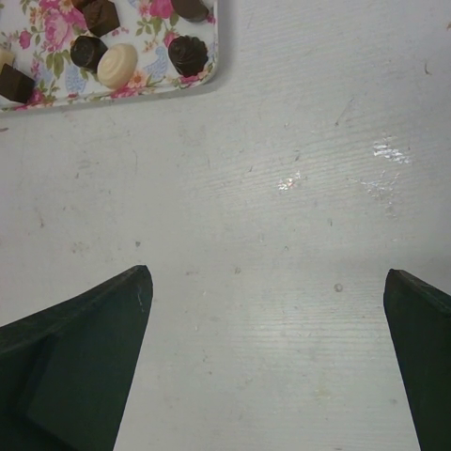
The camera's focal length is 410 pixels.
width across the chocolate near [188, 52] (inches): 1.1
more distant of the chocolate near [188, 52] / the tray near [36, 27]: tray
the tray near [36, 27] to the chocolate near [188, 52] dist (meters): 0.168
